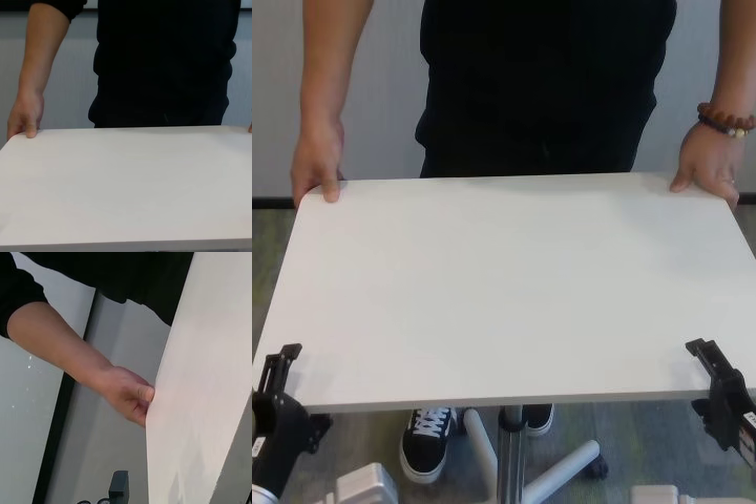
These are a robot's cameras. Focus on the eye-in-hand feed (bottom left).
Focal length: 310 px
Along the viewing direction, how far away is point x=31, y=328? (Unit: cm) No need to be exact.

It's roughly 56 cm from the lens.

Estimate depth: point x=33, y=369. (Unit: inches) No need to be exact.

It's 55 in away.

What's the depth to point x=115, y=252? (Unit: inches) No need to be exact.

It's roughly 21 in from the lens.

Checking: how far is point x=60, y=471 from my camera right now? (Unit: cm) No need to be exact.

It's roughly 147 cm from the lens.

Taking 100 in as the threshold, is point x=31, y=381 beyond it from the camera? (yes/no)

no

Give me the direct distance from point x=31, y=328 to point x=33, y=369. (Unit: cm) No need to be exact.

About 86 cm.

